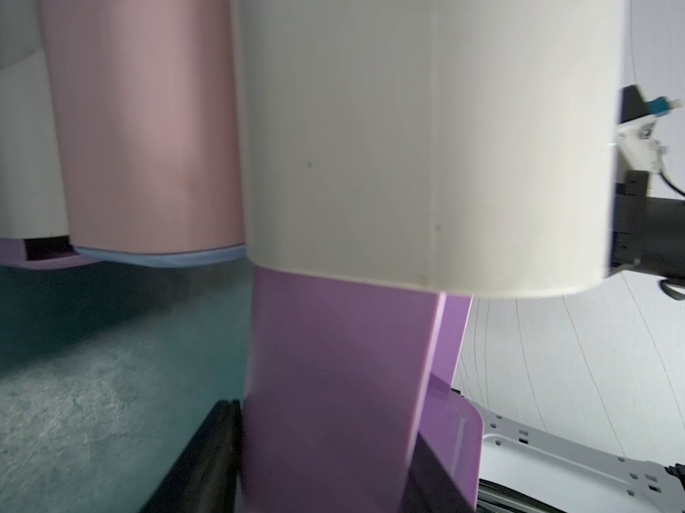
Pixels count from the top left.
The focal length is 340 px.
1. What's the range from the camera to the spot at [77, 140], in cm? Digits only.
7.6
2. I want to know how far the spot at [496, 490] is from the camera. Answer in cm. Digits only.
40.0
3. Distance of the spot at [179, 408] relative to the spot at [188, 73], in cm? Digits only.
23.8
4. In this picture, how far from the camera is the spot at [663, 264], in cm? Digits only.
27.3
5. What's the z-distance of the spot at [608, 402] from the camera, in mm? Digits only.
669
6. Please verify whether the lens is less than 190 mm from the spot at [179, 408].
no
